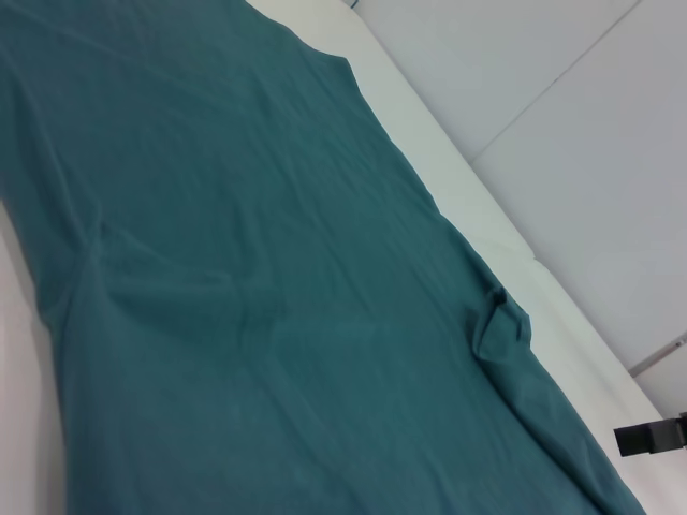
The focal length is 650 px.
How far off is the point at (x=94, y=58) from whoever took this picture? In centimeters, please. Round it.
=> 40 centimeters.
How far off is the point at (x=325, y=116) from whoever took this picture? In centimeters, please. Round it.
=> 64 centimeters.
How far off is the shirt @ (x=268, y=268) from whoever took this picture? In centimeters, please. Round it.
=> 38 centimeters.
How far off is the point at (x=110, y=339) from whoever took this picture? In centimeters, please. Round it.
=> 24 centimeters.
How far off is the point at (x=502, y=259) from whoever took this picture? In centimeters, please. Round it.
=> 76 centimeters.
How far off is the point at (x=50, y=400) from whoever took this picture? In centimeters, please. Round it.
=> 23 centimeters.
